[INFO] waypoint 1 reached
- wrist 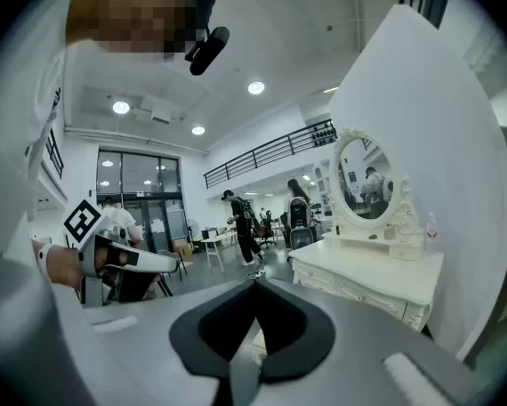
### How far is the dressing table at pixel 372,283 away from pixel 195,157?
7.36 m.

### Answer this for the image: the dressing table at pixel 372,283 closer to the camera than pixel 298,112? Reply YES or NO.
YES.

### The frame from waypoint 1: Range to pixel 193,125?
4.78 m.

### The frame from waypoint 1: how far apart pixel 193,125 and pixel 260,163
3.11 m.

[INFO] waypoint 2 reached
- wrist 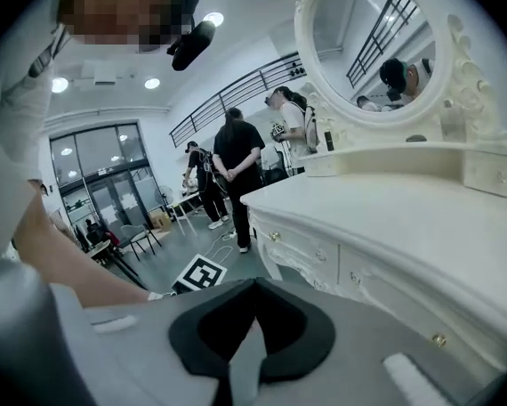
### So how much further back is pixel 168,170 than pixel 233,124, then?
3.76 m.

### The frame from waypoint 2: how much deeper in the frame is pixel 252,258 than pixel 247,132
0.20 m.

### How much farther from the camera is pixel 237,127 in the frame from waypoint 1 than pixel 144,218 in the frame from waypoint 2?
1.32 m.

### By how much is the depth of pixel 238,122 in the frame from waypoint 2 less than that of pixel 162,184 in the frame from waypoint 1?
3.86 m.

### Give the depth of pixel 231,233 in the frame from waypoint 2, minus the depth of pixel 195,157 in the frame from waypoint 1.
-4.29 m.

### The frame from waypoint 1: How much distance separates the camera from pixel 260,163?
5.06 m.

